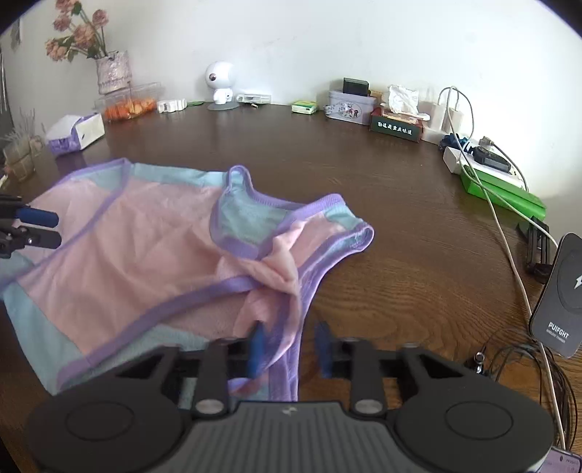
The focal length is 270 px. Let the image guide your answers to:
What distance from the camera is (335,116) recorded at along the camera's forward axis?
533mm

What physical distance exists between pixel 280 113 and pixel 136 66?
663mm

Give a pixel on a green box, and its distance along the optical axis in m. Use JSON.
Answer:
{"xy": [506, 193], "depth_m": 0.306}

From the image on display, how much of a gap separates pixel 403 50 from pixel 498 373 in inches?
24.85

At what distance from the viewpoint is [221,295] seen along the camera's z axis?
0.194 metres

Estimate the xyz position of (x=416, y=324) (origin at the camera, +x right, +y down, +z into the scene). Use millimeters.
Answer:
(95, 45, 185)

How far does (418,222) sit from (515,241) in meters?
0.153

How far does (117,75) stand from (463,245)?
1091mm

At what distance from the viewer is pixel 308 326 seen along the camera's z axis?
183 millimetres

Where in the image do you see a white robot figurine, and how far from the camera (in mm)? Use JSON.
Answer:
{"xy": [220, 82], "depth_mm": 547}

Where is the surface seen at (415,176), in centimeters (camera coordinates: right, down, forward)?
(18.6, -12.9, 35.5)

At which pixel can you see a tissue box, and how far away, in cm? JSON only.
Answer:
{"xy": [398, 124], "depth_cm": 46.2}

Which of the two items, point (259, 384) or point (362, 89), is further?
point (362, 89)

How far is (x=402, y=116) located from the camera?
1.500 ft

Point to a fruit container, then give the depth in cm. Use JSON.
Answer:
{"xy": [127, 104], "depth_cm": 63.0}

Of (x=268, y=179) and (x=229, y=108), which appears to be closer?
(x=268, y=179)

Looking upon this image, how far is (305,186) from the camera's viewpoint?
1.033 feet

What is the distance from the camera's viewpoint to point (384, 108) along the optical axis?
471 mm

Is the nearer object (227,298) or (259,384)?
(259,384)

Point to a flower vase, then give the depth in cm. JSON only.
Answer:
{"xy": [113, 71], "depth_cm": 61.4}

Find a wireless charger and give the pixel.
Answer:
(560, 291)

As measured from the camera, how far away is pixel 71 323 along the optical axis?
17.0 centimetres

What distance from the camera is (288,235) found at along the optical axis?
0.233 meters
